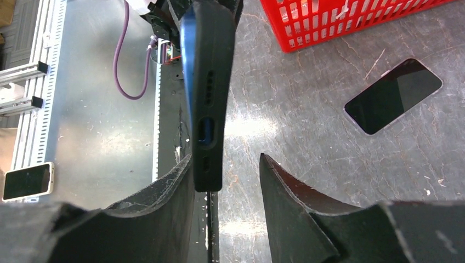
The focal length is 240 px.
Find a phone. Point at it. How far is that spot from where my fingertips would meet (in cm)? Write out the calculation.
Where the fingertips would meet: at (228, 160), depth ~ 14.9 cm
Phone: at (409, 83), depth ~ 39.6 cm
Ahead = object depth - fingertip depth = 39.6 - 14.9 = 24.7 cm
Right of the fingertips ~ 30.3 cm
Down from the fingertips ~ -10.0 cm
Straight-line distance = sqrt(ahead**2 + right**2 + down**2) = sqrt(24.7**2 + 30.3**2 + (-10.0)**2) = 40.4 cm
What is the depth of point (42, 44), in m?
0.72
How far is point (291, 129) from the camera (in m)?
0.45
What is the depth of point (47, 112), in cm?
65.7
